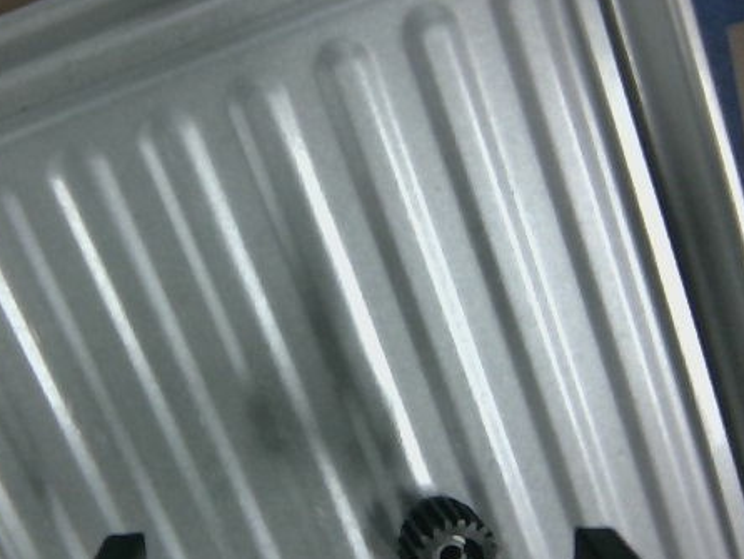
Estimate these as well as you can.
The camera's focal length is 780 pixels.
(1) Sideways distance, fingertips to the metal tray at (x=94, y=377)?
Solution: That's 5.8 cm to the left.
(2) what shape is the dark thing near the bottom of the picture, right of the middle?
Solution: it's round with teeth around it, like a small gear.
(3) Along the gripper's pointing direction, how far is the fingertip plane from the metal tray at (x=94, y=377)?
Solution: 2.1 cm or so.
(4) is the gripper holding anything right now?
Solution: it doesn't look like it, since there's a clear gap between each dark fingertip and the toothed part between them.
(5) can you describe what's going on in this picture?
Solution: the camera is looking down at a silvery metal surface with long raised ridges and a rim along the top and right. a small dark toothed part sits near the bottom, and bits of what look like black gripper fingers poke in at the bottom edge. there's a little blue showing in the top right corner.
